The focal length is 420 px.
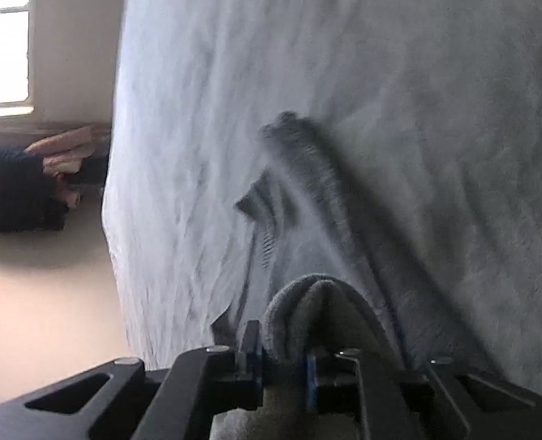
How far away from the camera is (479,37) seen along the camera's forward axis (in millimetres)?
124

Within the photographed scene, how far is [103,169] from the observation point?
99.06 inches

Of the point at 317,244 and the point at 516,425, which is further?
the point at 317,244

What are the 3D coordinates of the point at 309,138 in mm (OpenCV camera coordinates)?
(21, -45, 229)

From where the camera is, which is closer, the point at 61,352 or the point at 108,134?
the point at 61,352

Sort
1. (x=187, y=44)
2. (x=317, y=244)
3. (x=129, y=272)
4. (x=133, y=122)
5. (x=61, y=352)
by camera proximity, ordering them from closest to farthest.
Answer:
(x=317, y=244) → (x=187, y=44) → (x=133, y=122) → (x=129, y=272) → (x=61, y=352)

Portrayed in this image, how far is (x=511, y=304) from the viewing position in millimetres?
121

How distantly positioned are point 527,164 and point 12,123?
9.005 ft

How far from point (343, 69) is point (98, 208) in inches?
106.01

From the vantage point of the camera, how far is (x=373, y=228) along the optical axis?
18.1cm

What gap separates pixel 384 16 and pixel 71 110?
2579 mm

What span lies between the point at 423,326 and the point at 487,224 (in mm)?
46

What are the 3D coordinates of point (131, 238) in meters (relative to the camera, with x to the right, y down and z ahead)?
(-0.371, 0.048, 1.073)

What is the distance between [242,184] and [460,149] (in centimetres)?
21.7

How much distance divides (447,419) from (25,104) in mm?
2797

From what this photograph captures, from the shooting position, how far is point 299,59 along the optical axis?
241 millimetres

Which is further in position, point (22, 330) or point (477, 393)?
point (22, 330)

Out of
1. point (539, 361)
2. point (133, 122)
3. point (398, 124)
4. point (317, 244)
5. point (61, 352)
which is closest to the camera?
point (539, 361)

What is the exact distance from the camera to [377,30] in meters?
0.174

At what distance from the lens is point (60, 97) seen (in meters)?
2.245

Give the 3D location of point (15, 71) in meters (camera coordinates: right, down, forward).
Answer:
(-1.569, -0.922, 2.115)

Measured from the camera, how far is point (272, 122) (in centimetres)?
27.8

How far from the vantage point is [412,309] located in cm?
15.4
